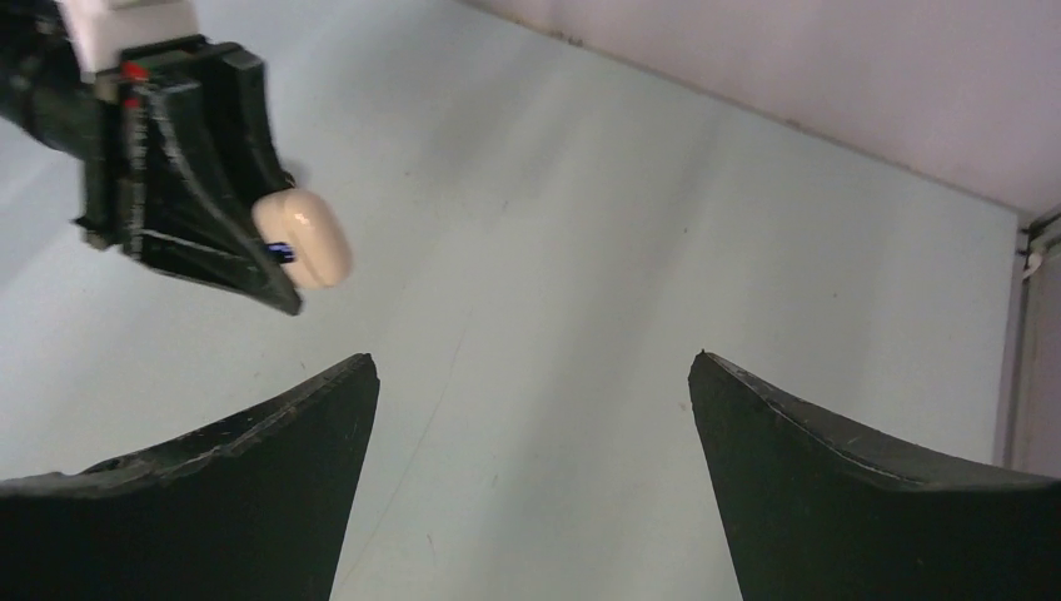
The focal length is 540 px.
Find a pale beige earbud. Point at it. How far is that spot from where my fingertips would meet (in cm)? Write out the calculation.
Where the fingertips would meet: at (533, 364), depth ≈ 14.9 cm
Pale beige earbud: at (297, 222), depth ≈ 26.2 cm
Forward = object depth - fingertip depth = 26.2 - 14.9 = 11.3 cm
Right of the fingertips ≈ -11.6 cm
Down from the fingertips ≈ -5.7 cm
Straight-line distance = √(forward² + right² + down²) = √(11.3² + (-11.6)² + (-5.7)²) = 17.2 cm
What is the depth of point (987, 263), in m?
0.524
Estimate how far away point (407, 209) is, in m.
0.521
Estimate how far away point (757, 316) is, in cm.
48.9
